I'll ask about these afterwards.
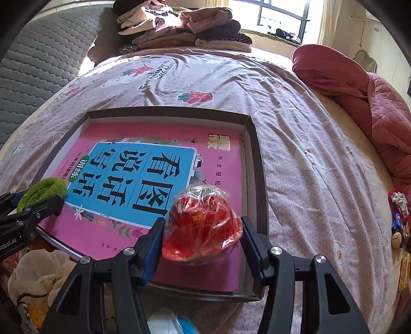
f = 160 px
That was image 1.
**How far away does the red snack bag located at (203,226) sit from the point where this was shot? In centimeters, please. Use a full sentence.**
Along the camera's viewing axis, the red snack bag located at (203,226) is 9.0 centimetres out.

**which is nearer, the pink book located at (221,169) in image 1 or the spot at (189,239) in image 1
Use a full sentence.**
Comparing the pink book located at (221,169) in image 1 with the spot at (189,239) in image 1, the nearer to the camera is the spot at (189,239) in image 1.

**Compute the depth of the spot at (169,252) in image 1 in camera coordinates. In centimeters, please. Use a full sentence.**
From the lens, the spot at (169,252) in image 1 is about 8.9 centimetres away.

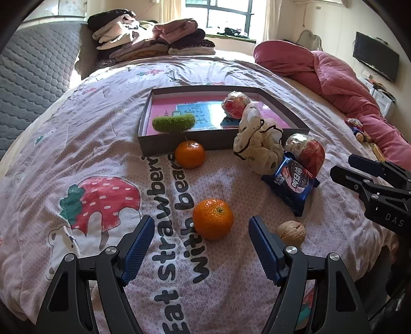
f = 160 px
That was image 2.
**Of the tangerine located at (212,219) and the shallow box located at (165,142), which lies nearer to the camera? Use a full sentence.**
In this photo, of the tangerine located at (212,219) and the shallow box located at (165,142), the one closer to the camera is the tangerine.

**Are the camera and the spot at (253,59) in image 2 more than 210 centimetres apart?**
no

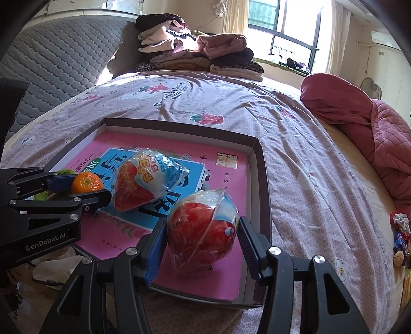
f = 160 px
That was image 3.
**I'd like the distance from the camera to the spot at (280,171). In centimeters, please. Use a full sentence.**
Seen from the camera, the spot at (280,171) lies at a depth of 22.9 centimetres.

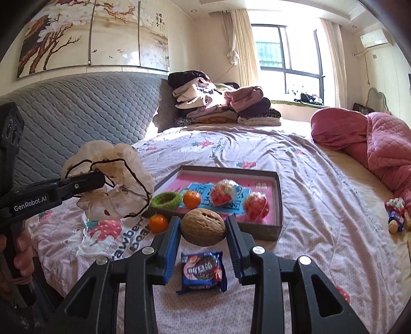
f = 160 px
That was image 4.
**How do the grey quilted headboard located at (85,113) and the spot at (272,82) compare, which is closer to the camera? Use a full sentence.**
Of the grey quilted headboard located at (85,113) and the spot at (272,82), the camera is closer to the grey quilted headboard located at (85,113).

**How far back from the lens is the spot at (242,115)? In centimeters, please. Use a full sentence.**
The spot at (242,115) lies at roughly 124.2 centimetres from the camera.

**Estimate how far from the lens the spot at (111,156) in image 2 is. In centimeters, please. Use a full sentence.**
The camera is separated from the spot at (111,156) in image 2 by 22.2 centimetres.

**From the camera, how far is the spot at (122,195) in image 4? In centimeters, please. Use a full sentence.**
The spot at (122,195) in image 4 lies at roughly 14.8 centimetres from the camera.

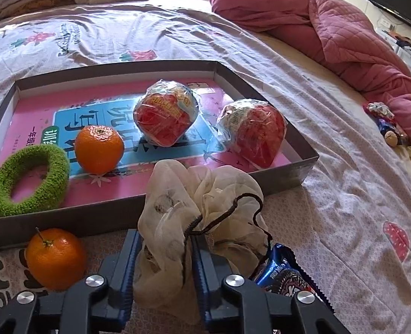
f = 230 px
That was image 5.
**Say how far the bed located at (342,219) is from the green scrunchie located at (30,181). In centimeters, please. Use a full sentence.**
distance from the bed located at (342,219) to the green scrunchie located at (30,181) is roughly 28.8 centimetres

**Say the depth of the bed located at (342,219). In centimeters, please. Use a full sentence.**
From where the picture was taken, the bed located at (342,219) is about 20.2 centimetres away.

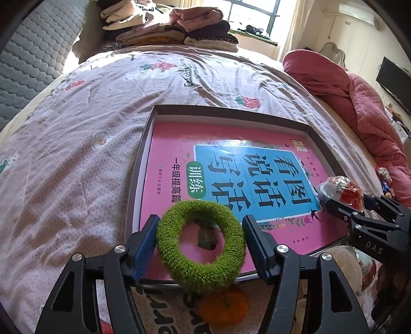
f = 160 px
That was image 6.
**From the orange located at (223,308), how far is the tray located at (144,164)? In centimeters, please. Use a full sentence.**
The orange located at (223,308) and the tray located at (144,164) sit about 15.8 centimetres from each other.

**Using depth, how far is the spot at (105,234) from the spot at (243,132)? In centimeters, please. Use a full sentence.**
The spot at (105,234) and the spot at (243,132) are 23.7 centimetres apart.

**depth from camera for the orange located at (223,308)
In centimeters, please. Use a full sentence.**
The camera sees the orange located at (223,308) at a depth of 8.2 centimetres.

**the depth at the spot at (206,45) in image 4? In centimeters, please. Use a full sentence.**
The range from the camera to the spot at (206,45) in image 4 is 216.2 centimetres.

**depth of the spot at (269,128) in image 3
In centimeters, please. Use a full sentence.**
The spot at (269,128) in image 3 appears at a camera distance of 34.4 centimetres.

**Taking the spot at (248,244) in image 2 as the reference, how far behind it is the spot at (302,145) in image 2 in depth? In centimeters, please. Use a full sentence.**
Compared with the spot at (248,244) in image 2, the spot at (302,145) in image 2 is farther from the lens by 4.7 centimetres.

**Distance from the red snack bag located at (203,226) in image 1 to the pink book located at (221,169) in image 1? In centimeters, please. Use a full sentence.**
Between the pink book located at (221,169) in image 1 and the red snack bag located at (203,226) in image 1, the distance is 10.4 centimetres.

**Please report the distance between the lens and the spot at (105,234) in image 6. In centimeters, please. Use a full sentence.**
From where the picture was taken, the spot at (105,234) in image 6 is about 12.0 centimetres away.

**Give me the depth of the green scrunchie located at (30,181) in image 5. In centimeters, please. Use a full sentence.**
The depth at the green scrunchie located at (30,181) in image 5 is 15.1 centimetres.

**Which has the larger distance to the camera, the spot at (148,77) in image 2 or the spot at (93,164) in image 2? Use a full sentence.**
Between the spot at (148,77) in image 2 and the spot at (93,164) in image 2, the more distant from the lens is the spot at (148,77) in image 2.

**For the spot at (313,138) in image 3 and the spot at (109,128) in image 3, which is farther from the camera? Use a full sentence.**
Between the spot at (313,138) in image 3 and the spot at (109,128) in image 3, the object deeper in the scene is the spot at (313,138) in image 3.

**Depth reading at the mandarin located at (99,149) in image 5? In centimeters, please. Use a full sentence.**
The distance from the camera to the mandarin located at (99,149) in image 5 is 16.1 centimetres.

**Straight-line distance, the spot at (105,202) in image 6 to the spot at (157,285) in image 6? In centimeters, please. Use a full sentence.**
The vector from the spot at (105,202) in image 6 to the spot at (157,285) in image 6 has a length of 9.8 centimetres.

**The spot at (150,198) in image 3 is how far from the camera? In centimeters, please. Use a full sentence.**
The spot at (150,198) in image 3 sits 13.8 centimetres from the camera.

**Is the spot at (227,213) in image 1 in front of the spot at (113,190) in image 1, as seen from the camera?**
yes

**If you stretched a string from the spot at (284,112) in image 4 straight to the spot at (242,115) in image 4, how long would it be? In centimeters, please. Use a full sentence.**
The spot at (284,112) in image 4 and the spot at (242,115) in image 4 sit about 177.5 centimetres from each other.

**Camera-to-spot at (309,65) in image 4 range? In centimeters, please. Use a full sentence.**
The spot at (309,65) in image 4 is at a depth of 216.0 centimetres.

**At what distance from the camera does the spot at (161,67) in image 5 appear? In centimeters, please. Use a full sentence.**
Along the camera's viewing axis, the spot at (161,67) in image 5 is 31.2 centimetres out.

